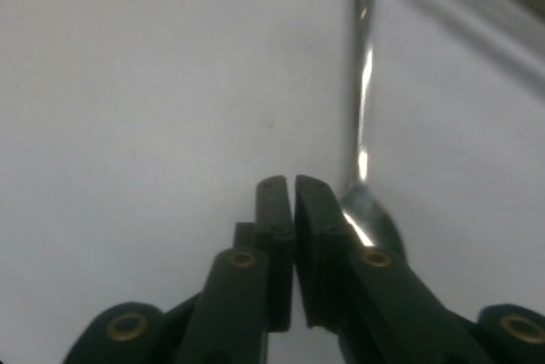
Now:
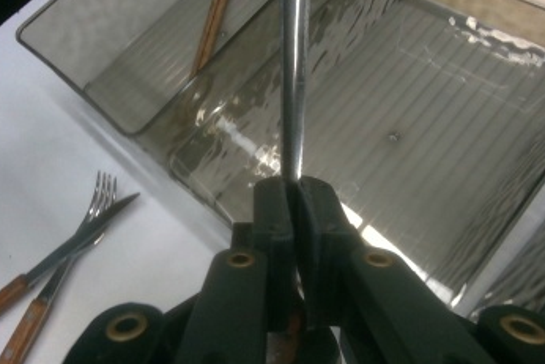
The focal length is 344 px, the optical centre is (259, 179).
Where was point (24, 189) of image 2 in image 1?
out of view
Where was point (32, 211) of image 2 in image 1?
out of view
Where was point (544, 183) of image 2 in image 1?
out of view
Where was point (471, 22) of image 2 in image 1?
out of view
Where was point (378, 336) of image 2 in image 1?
on the gripper
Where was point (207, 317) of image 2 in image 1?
on the gripper
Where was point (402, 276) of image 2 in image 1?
on the gripper
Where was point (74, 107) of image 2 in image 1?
out of view
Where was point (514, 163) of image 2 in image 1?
out of view
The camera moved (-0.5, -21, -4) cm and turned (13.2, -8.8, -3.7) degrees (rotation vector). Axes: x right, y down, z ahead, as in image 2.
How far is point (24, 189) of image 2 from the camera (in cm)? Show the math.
In image 1: out of view, so can't triangulate
Depth by eye ≈ 29.6 cm
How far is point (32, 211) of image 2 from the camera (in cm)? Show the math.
In image 1: out of view, so can't triangulate
Depth by eye ≈ 28.7 cm
